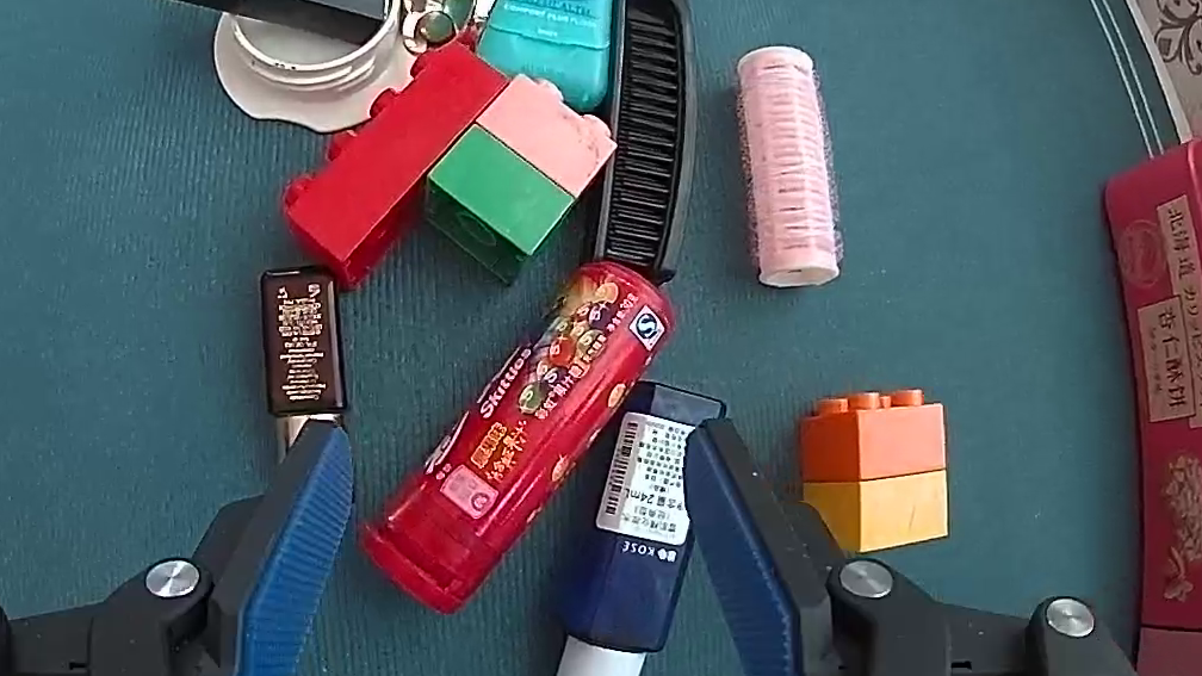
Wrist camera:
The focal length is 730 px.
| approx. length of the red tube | 3.5 inches |
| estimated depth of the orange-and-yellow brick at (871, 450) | 6.6 inches |
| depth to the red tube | 5.9 inches |
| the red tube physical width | 1.0 inches |
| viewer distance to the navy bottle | 6.4 inches |
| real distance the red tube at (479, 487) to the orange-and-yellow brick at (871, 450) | 4.0 inches |
